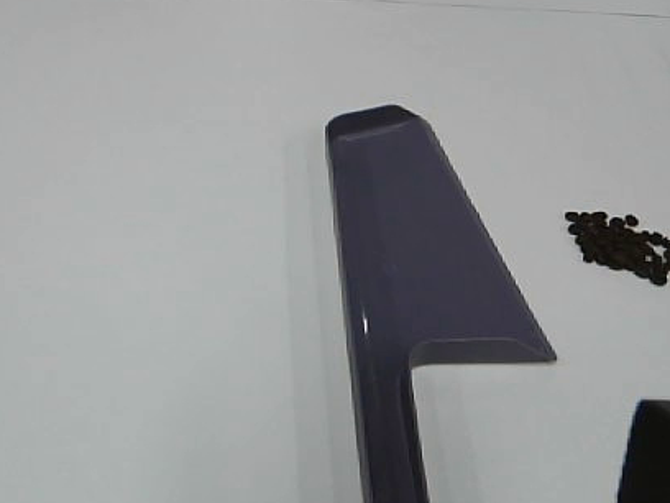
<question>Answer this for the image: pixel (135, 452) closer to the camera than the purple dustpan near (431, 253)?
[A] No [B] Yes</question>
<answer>B</answer>
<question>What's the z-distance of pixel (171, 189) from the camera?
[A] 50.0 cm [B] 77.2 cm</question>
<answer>A</answer>
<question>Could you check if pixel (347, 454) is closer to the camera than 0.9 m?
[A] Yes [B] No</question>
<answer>A</answer>
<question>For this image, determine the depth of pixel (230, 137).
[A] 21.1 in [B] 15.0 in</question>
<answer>A</answer>
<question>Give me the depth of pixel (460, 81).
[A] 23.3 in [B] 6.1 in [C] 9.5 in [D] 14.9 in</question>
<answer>A</answer>
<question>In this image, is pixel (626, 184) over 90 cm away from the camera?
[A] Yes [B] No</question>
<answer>B</answer>
